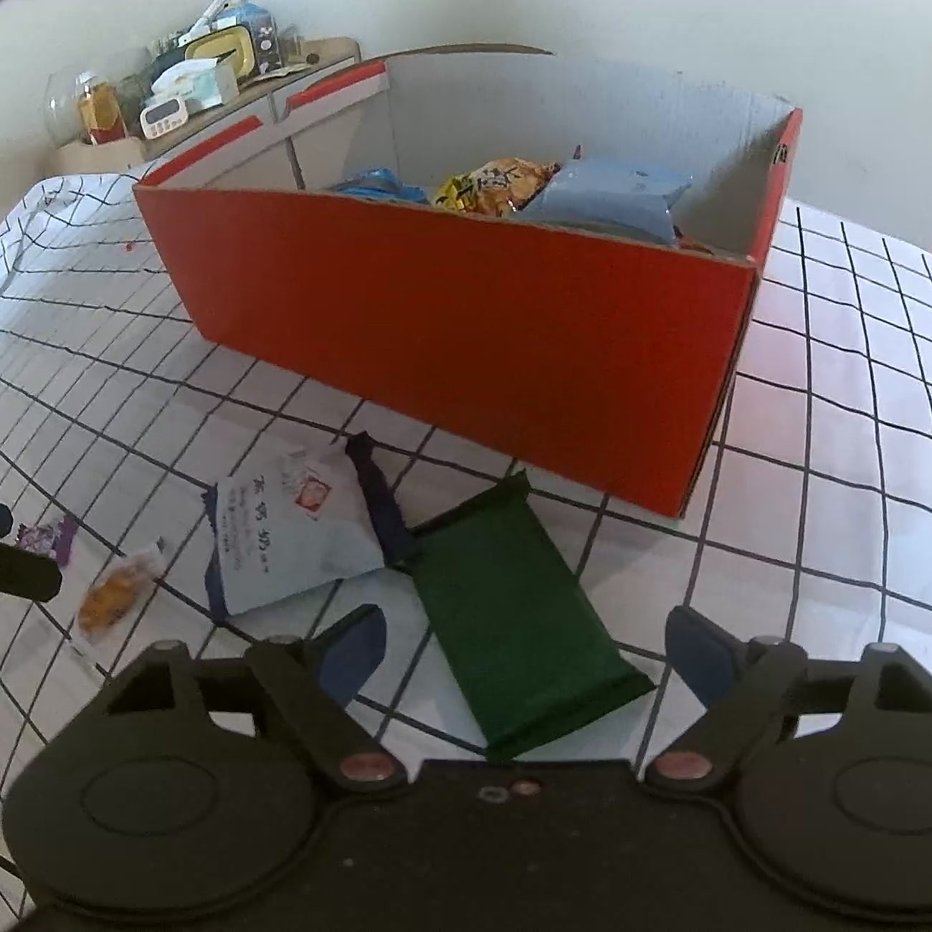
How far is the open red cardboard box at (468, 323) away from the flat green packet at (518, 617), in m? distance from the open red cardboard box at (468, 323) to the flat green packet at (518, 617) is roughly 0.09 metres
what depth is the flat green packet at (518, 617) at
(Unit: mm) The distance from the camera to the flat green packet at (518, 617) is 162 millimetres.
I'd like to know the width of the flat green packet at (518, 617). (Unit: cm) From the image, the width of the flat green packet at (518, 617) is estimated at 5 centimetres.
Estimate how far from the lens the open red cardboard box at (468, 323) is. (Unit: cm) Along the camera's viewing axis, the open red cardboard box at (468, 323) is 15 centimetres out.
